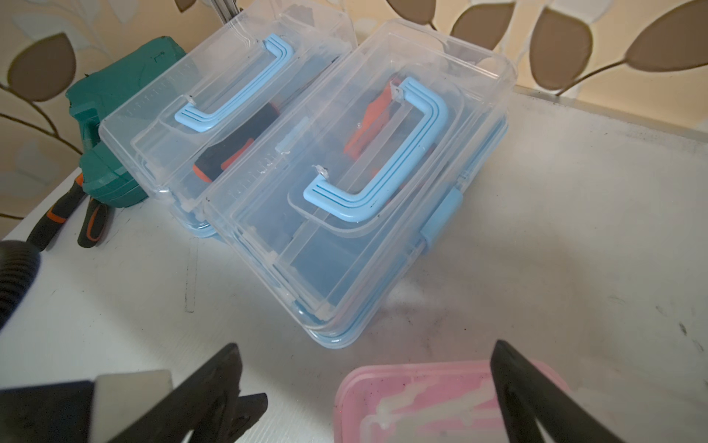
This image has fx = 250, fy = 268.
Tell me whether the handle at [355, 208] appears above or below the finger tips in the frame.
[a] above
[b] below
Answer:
a
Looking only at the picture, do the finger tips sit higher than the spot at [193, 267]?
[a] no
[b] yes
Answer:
a
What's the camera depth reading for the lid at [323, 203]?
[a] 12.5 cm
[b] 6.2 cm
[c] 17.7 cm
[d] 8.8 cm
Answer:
c
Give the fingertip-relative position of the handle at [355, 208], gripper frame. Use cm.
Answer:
0.2 cm to the left / 1.8 cm up / 9.3 cm forward.
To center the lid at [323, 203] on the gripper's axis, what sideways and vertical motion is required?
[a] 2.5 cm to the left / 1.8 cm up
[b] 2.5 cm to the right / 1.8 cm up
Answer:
a
